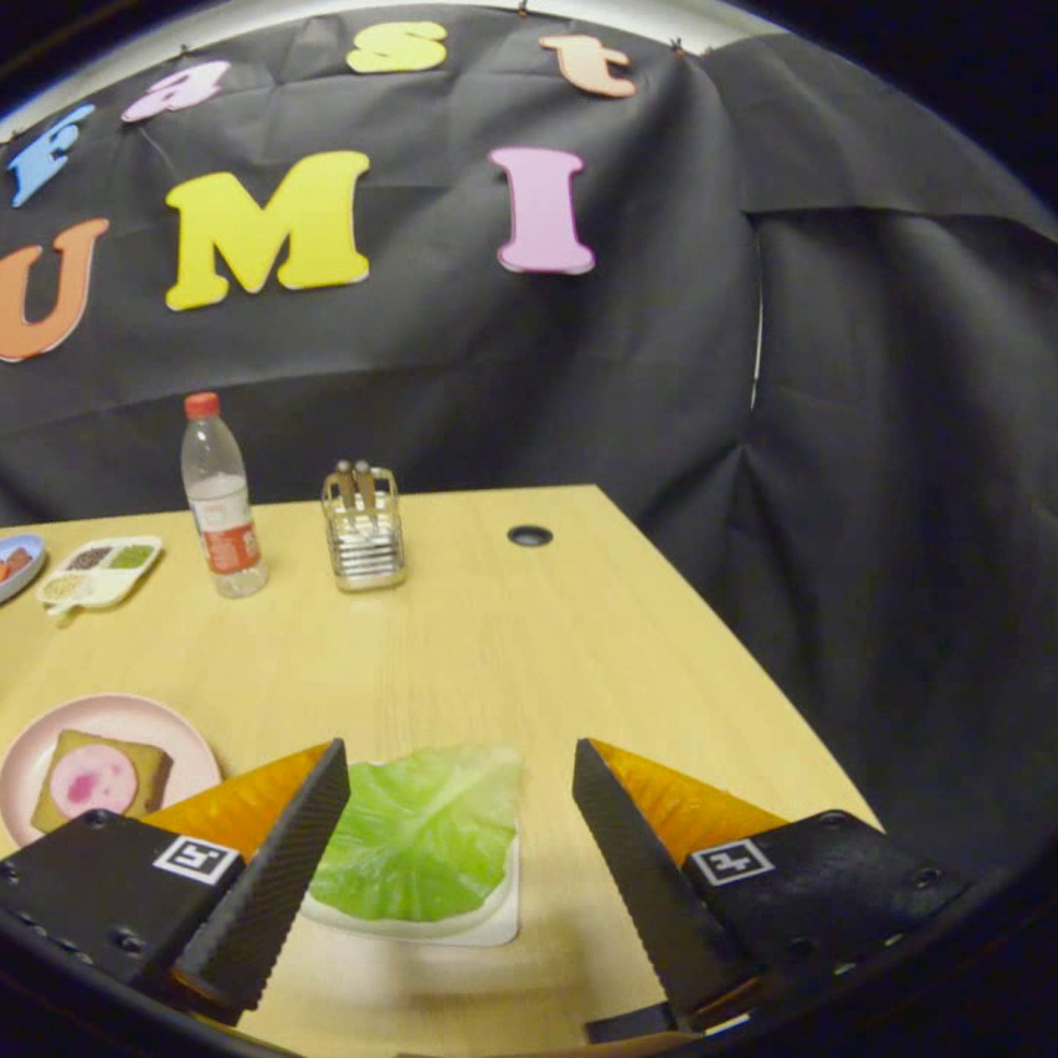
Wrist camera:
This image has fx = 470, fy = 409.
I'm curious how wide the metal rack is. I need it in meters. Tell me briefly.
0.076 metres wide.
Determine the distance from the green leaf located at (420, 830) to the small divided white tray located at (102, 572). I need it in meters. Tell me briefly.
Close to 0.534 metres.
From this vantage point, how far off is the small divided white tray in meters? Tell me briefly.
Approximately 0.461 metres.
